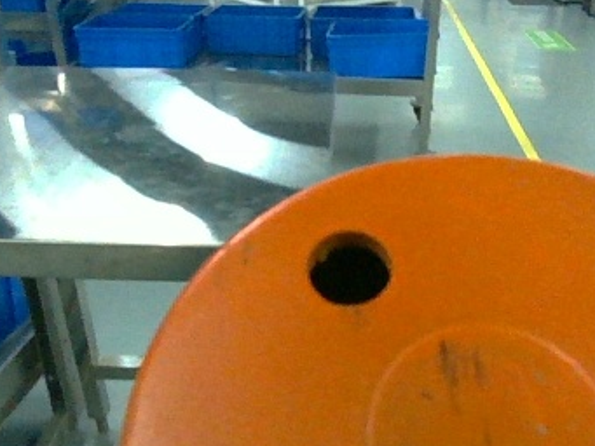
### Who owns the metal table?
Can't tell from the photo.

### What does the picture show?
A large round orange object with a dark hole fills the foreground, in front of a shiny metal table and blue bins.

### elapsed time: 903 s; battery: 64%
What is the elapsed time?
The elapsed time is 903 s.

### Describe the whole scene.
A round orange object with a dark hole and some scuff marks takes up the lower right of the view. Behind it is a shiny metal table, with blue plastic bins on a rack further back. The floor is grey, with a yellow line and a green marking on it.

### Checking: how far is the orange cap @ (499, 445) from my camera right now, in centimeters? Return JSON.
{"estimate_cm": 6.9}

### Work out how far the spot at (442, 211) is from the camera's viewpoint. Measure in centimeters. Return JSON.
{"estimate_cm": 8.4}

